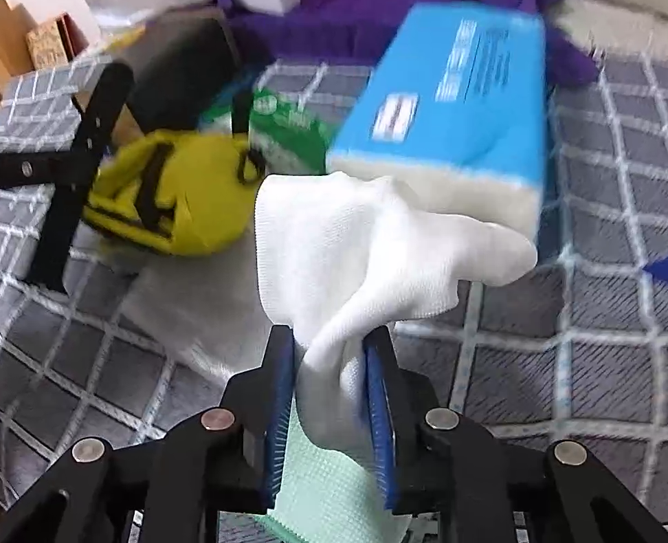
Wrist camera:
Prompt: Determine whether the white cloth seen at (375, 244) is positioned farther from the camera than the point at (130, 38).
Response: no

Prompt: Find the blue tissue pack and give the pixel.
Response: (450, 106)

